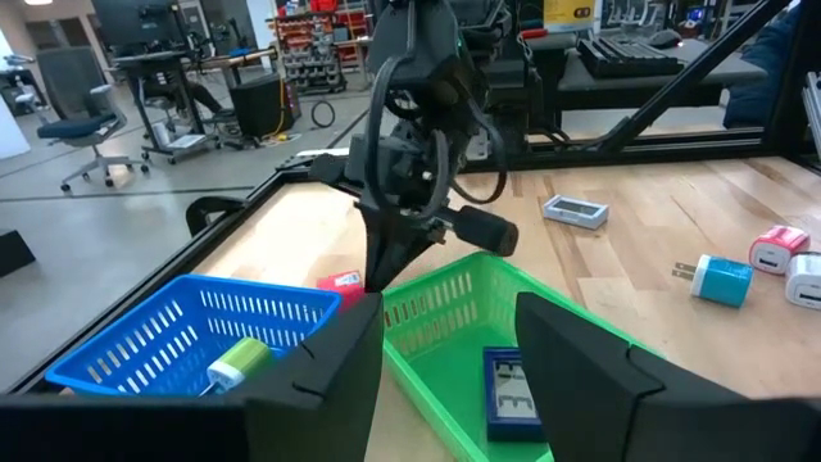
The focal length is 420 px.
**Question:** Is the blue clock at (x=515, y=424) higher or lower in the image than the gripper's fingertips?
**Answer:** lower

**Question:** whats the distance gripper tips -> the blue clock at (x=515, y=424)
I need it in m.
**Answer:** around 0.155 m

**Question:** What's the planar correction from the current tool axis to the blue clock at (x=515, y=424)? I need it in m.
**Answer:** right by 0.045 m; down by 0.122 m

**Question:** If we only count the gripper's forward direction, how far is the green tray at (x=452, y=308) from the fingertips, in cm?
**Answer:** around 17.9 cm

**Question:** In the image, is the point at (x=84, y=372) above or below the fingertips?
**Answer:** below

